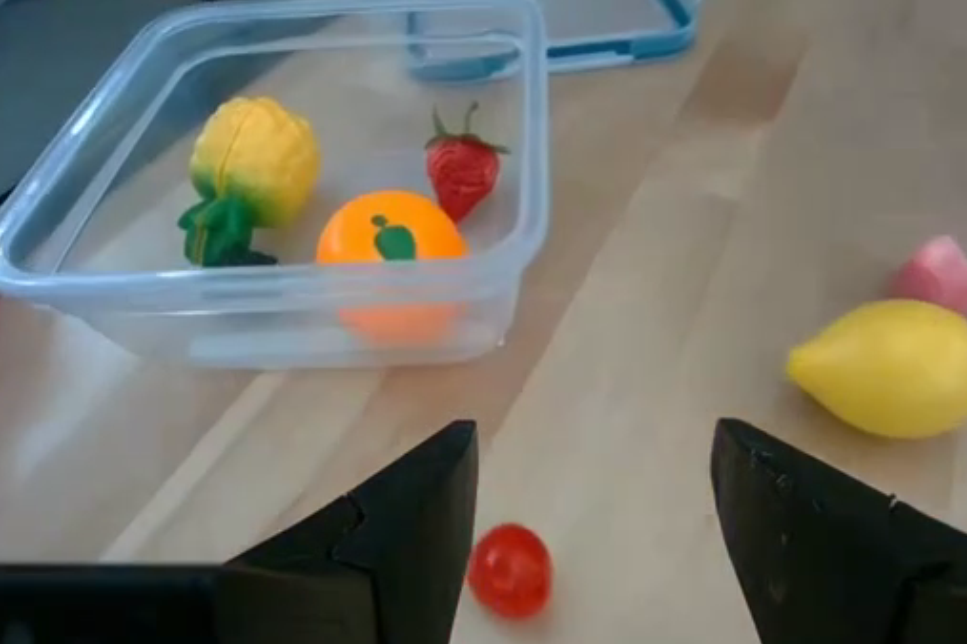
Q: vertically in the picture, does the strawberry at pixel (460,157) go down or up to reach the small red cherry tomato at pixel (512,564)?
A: Down.
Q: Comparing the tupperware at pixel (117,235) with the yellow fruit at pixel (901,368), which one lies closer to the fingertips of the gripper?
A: The yellow fruit.
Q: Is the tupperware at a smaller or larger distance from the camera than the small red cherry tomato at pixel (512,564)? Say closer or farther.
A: Farther.
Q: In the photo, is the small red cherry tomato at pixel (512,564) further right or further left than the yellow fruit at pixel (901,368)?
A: Left.
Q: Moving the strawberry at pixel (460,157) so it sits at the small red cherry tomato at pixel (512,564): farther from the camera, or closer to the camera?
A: Closer.
